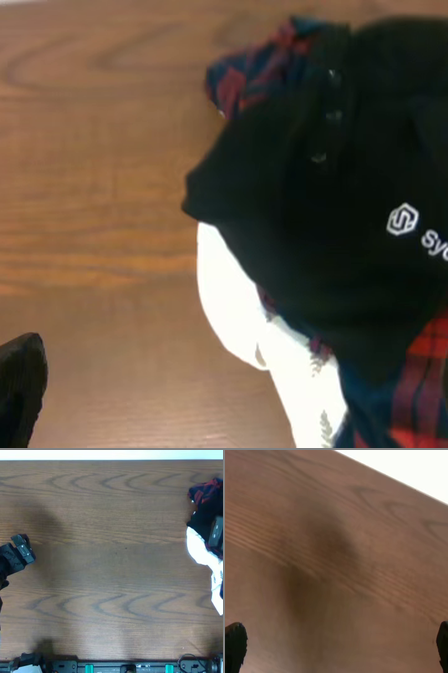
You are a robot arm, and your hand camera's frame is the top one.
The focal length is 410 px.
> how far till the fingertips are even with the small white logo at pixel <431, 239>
0.169 meters
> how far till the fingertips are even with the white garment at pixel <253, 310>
0.196 meters
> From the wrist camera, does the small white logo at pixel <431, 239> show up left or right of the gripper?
right
